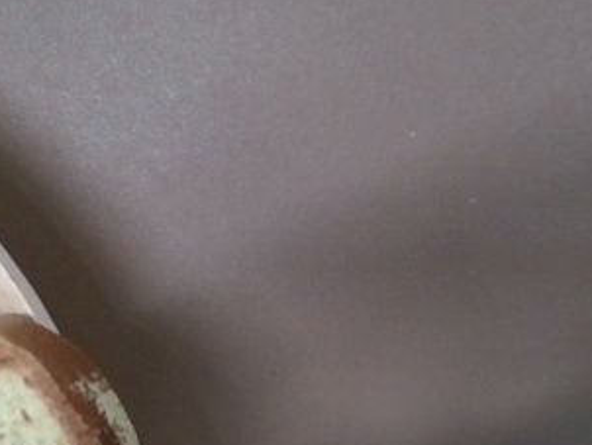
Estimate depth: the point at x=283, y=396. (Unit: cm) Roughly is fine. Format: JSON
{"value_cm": 19}
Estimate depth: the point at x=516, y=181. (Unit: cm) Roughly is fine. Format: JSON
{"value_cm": 19}
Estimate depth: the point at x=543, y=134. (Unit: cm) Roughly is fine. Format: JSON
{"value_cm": 19}
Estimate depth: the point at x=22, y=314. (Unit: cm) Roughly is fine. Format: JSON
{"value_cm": 15}
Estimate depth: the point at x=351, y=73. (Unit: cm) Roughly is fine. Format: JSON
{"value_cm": 19}
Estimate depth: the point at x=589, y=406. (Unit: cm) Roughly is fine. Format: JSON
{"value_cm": 19}
